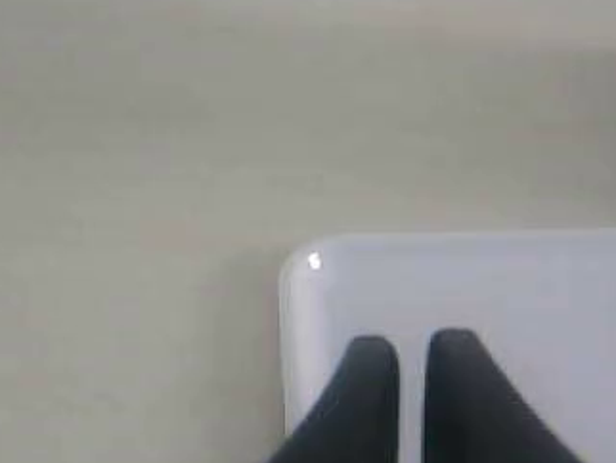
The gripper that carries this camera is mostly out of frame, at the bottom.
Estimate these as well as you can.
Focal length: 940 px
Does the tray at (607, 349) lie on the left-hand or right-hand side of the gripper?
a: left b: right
b
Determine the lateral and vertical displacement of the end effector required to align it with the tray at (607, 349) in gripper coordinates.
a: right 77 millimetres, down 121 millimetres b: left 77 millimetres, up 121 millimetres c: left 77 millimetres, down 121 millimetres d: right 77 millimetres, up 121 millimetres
a
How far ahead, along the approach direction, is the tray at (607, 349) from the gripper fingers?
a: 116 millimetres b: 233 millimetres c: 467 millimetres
b
